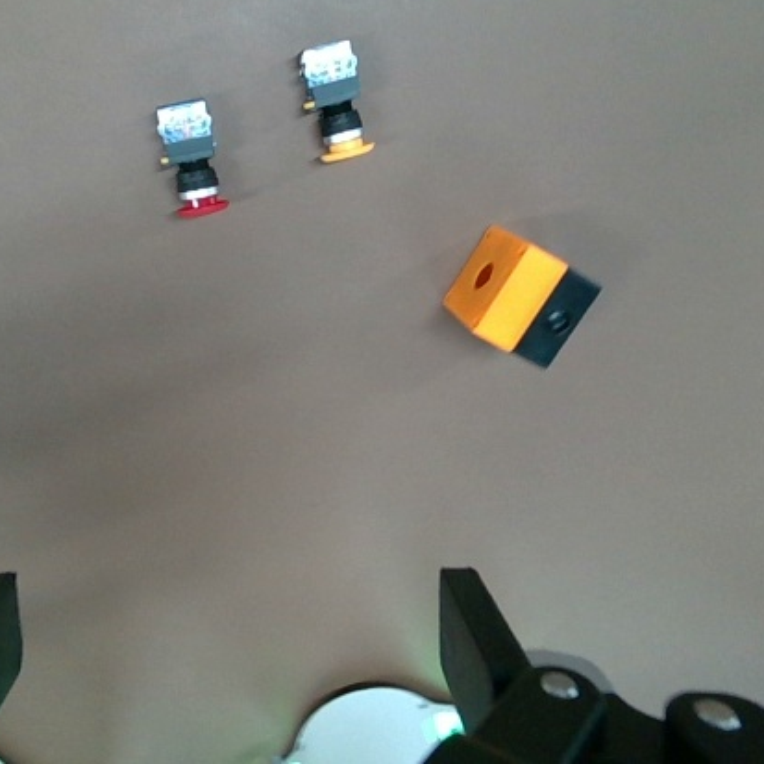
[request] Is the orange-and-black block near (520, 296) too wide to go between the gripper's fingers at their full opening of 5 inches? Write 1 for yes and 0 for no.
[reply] 0
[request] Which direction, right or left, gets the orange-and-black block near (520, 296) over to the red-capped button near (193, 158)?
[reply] left
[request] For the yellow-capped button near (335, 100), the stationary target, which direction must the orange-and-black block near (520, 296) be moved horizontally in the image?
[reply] left
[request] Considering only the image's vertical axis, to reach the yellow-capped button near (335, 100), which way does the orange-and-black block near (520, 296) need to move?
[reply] up
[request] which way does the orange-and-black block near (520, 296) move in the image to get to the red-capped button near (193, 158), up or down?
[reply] up
